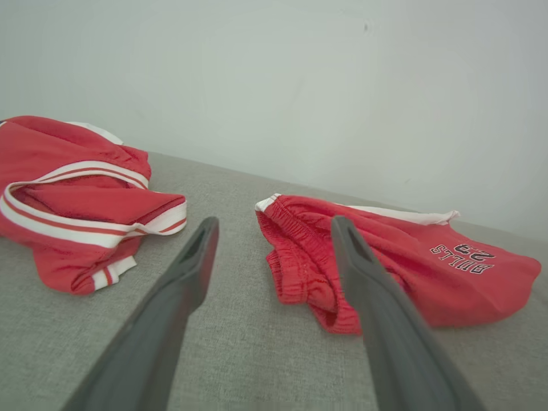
The photo places the spot at (82, 258) at a depth of 7.4 inches.
Looking through the camera, the spot at (408, 66) is about 19.6 inches away.
The z-distance from the camera to the spot at (41, 41) is 20.7 inches.
The distance from the spot at (82, 258) to the spot at (408, 66) is 22.3 inches.
Between the spot at (41, 41) and the spot at (442, 60), the distance is 30.0 inches.
